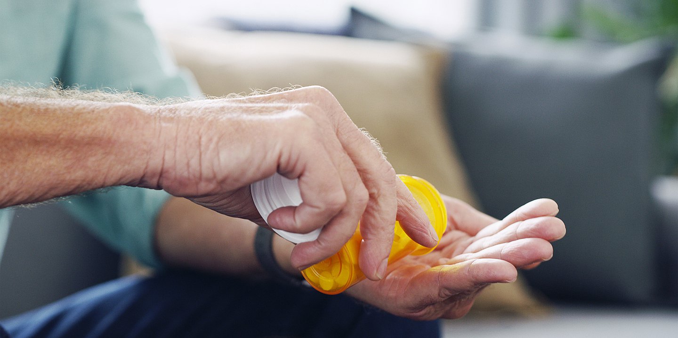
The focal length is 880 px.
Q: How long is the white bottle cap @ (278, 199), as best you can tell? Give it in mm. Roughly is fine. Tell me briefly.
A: It measures roughly 41 millimetres.
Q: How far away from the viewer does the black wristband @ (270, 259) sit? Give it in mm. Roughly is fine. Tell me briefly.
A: I'd say 610 millimetres.
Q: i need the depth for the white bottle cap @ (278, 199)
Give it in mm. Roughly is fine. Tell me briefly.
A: I'd say 479 millimetres.
